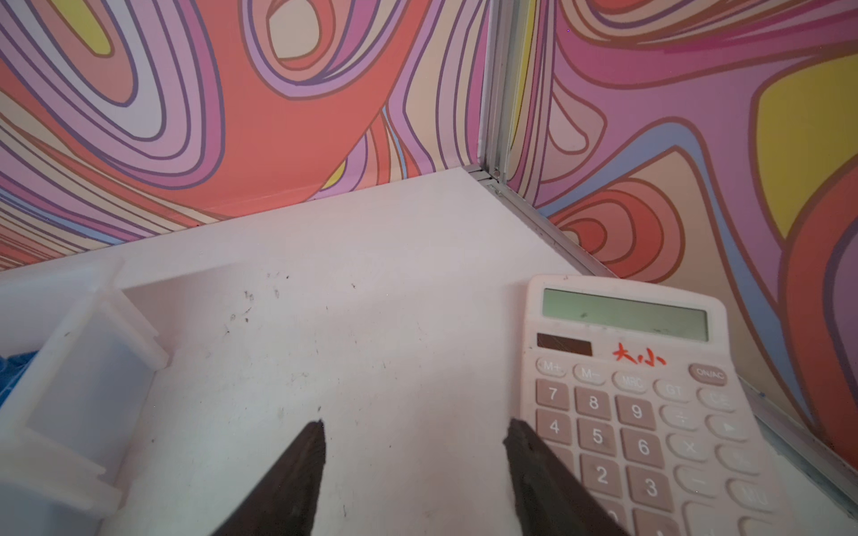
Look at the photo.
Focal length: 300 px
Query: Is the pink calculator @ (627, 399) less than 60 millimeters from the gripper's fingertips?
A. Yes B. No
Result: B
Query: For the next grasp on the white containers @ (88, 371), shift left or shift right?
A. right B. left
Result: B
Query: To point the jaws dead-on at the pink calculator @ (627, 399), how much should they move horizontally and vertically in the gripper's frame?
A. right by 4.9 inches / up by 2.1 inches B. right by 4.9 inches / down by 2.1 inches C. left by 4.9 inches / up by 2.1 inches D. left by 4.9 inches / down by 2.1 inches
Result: B
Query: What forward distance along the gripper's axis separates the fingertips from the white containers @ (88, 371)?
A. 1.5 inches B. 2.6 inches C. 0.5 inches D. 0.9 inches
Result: B
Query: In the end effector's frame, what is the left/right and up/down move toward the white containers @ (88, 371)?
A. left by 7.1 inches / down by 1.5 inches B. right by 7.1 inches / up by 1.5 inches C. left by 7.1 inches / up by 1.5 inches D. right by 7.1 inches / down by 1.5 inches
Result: A
